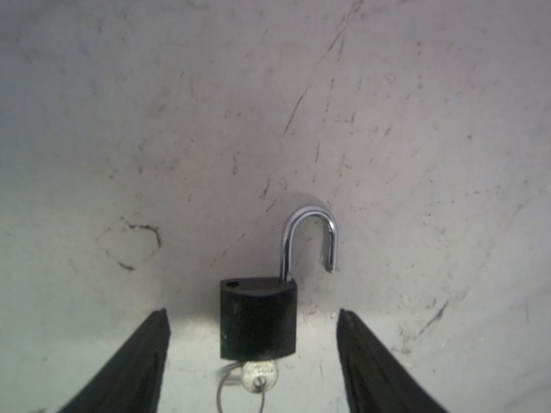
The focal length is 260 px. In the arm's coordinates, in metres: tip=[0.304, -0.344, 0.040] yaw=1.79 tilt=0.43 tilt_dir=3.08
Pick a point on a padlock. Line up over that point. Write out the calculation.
Padlock: pixel (257, 324)
Spot straight below the gripper: (253, 327)
Offset right in the picture ≈ 0.002 m
Offset up in the picture ≈ 0.002 m
Picture right, in the arm's axes = (cos(yaw), sin(yaw)) = (cos(1.79), sin(1.79)) = (-0.217, 0.976)
Picture up, in the arm's axes = (-sin(yaw), cos(yaw)) = (-0.976, -0.217)
Move = offset right × picture right + offset up × picture up = 0.002 × (-0.217, 0.976) + 0.002 × (-0.976, -0.217) = (-0.002, 0.002) m
New position = tip + move = (0.304, -0.344) + (-0.002, 0.002) = (0.302, -0.342) m
Distance to move = √((-0.002)² + 0.002²) = 0.003 m
Lined up already (within 0.02 m)? 0.003 < 0.02, so yes
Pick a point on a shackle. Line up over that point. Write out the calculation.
Shackle: pixel (287, 242)
Spot straight below the gripper: (253, 327)
Offset right in the picture ≈ 0.018 m
Offset up in the picture ≈ 0.025 m
Picture right, in the arm's axes = (cos(yaw), sin(yaw)) = (cos(1.79), sin(1.79)) = (-0.217, 0.976)
Picture up, in the arm's axes = (-sin(yaw), cos(yaw)) = (-0.976, -0.217)
Move = offset right × picture right + offset up × picture up = 0.018 × (-0.217, 0.976) + 0.025 × (-0.976, -0.217) = (-0.028, 0.012) m
New position = tip + move = (0.304, -0.344) + (-0.028, 0.012) = (0.276, -0.332) m
Distance to move = √((-0.028)² + 0.012²) = 0.030 m
Lined up already (within 0.02 m)? 0.030 ≥ 0.02, so no
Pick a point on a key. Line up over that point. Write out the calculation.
Key: pixel (259, 377)
Spot straight below the gripper: (253, 327)
Offset right in the picture ≈ 0.006 m
Offset up in the picture ≈ -0.034 m
Picture right, in the arm's axes = (cos(yaw), sin(yaw)) = (cos(1.79), sin(1.79)) = (-0.217, 0.976)
Picture up, in the arm's axes = (-sin(yaw), cos(yaw)) = (-0.976, -0.217)
Move = offset right × picture right + offset up × picture up = 0.006 × (-0.217, 0.976) + (-0.034) × (-0.976, -0.217) = (0.032, 0.013) m
New position = tip + move = (0.304, -0.344) + (0.032, 0.013) = (0.336, -0.331) m
Distance to move = √(0.032² + 0.013²) = 0.035 m
Lined up already (within 0.02 m)? 0.035 ≥ 0.02, so no
